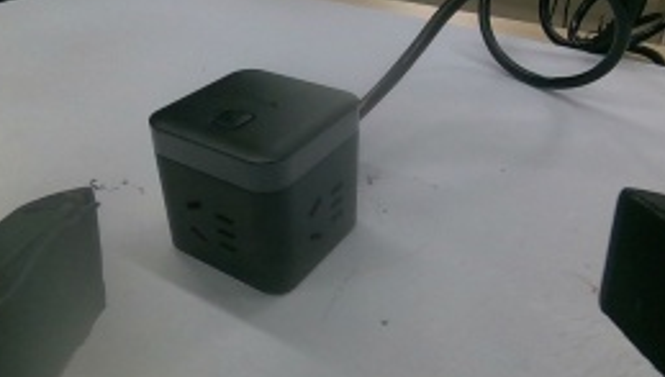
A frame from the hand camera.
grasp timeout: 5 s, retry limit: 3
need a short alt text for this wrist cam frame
A dark cube-shaped power strip with a cable sits on a white surface between two gripper fingers.
Determine whether the black socket cube seen at (255, 175) is located at a distance greater than 40cm from the camera. True or false?
False
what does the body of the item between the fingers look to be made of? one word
Plastic
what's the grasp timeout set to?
5 s
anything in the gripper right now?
No, nothing
